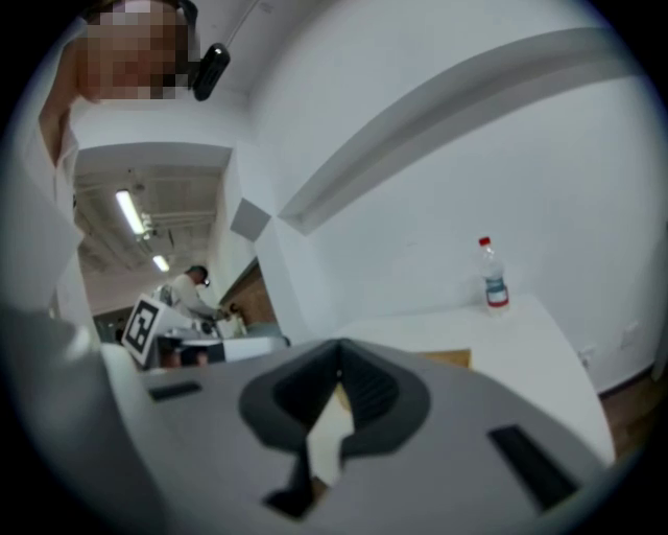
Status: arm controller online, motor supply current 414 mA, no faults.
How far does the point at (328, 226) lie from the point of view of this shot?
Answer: 84 cm from the camera.
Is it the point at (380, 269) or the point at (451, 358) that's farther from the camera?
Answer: I'd go with the point at (380, 269).
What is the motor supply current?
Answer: 414 mA
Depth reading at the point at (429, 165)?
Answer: 46 cm or so.
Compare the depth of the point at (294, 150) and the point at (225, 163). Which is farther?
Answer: That's the point at (225, 163).
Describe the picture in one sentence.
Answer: A fisheye view past a dark gripper shows a white room with a red-capped bottle on a white table, a person close by at the upper left, and another person working in the background.
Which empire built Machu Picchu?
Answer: The Inca Empire built Machu Picchu.
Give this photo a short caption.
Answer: Gripper view of a bottle on a white table
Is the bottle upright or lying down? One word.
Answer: Upright
